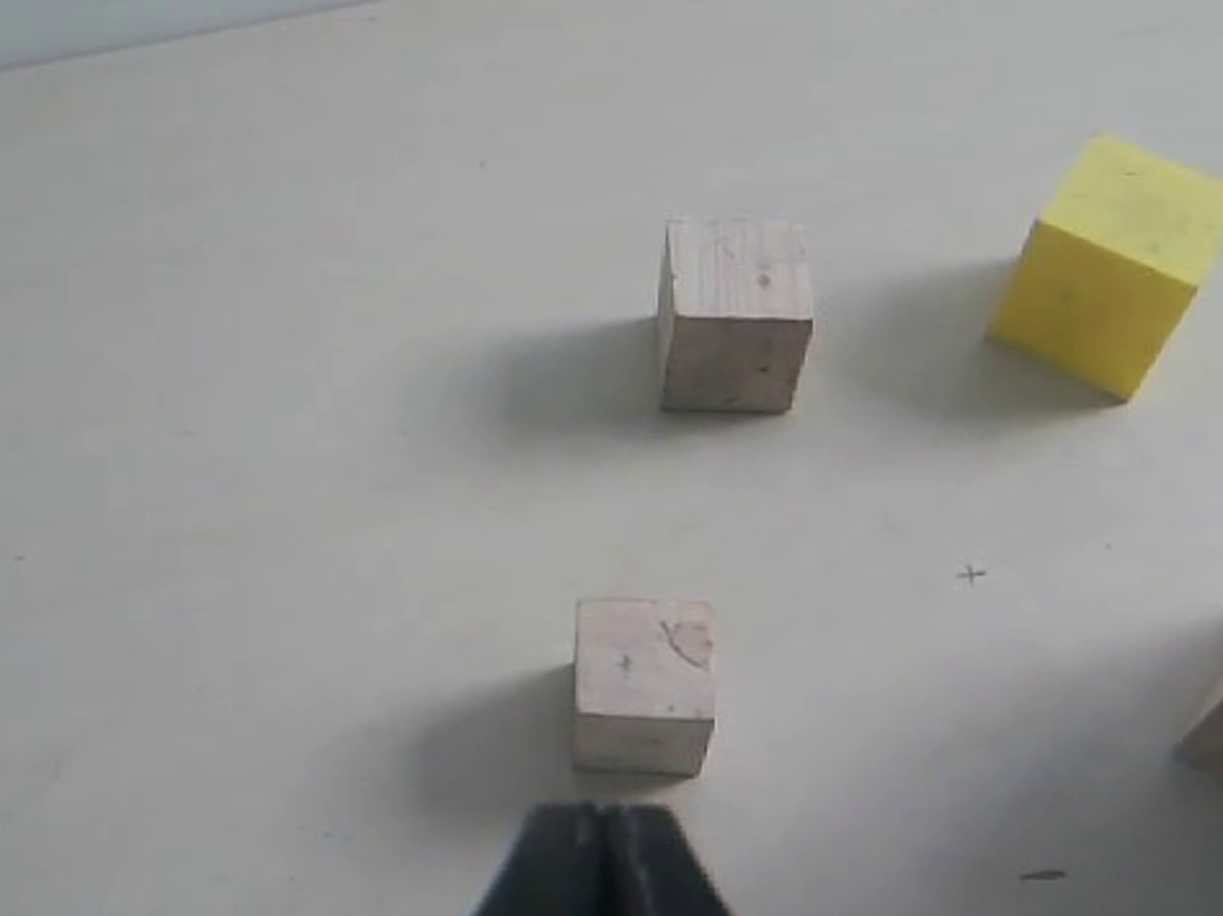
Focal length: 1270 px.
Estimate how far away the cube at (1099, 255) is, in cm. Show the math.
Physical size ~ 5.9 cm
Edge pixels: (1034, 222), (1191, 301)
Size in the image = sqrt((1191 - 1034)**2 + (301 - 222)**2) = 176 px
Distance from the camera = focal length * physical size / size in the image = 1270 * 5.9 / 176 = 42.6 cm
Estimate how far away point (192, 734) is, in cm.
38.7
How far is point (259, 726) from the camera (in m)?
0.389
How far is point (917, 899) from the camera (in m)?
0.371
